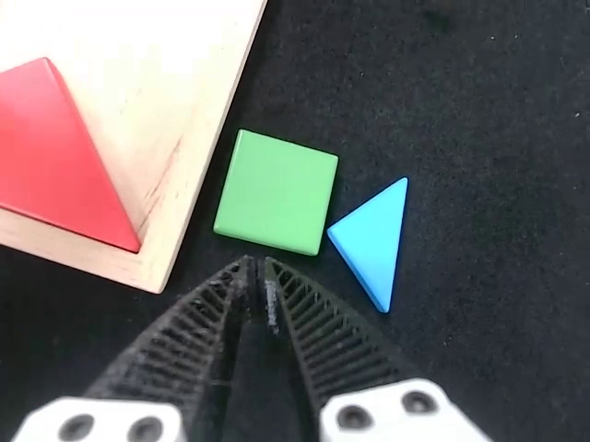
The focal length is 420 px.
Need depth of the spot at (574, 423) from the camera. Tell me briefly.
It's about 159 mm away.
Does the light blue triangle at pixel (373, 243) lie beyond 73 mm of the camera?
Yep.
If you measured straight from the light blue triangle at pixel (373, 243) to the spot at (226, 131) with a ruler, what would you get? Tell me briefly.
Approximately 68 mm.
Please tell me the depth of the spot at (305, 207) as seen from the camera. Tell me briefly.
It's roughly 145 mm from the lens.
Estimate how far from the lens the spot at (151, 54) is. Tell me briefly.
Estimated at 153 mm.
